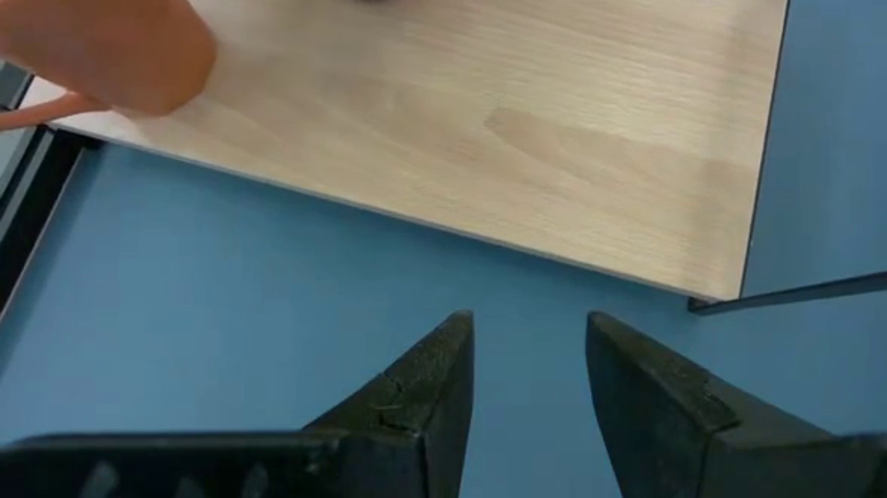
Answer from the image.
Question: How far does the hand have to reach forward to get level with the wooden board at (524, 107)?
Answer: 17.9 centimetres

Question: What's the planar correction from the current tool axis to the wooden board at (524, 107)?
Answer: right by 0.9 centimetres / up by 3.5 centimetres

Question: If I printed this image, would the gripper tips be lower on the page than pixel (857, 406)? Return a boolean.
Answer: false

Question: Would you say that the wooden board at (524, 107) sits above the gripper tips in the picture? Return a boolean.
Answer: true

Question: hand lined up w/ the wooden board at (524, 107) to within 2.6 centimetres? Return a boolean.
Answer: false

